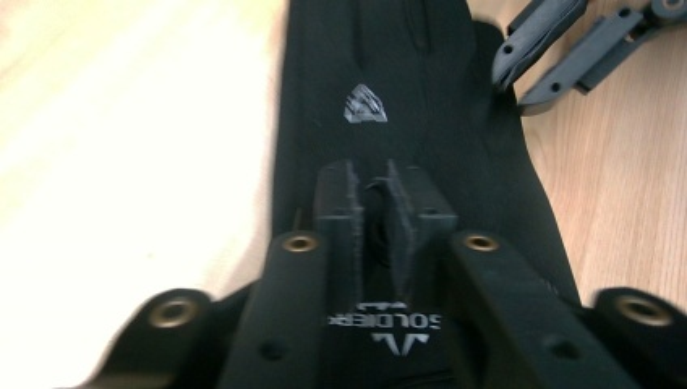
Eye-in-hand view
Say the depth of the surface at (426,287). Give it in cm. -> 8.1
Point to the glove, then give the depth in cm. -> (405,122), 16.3 centimeters
Find a small white emblem. Give the pixel, then the depth in cm. -> (365,104), 16.5 centimeters
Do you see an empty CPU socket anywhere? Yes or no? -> no
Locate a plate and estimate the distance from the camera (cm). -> no plate visible
What distance separates the surface at (230,253) from the camera? Give it in cm. -> 13.4
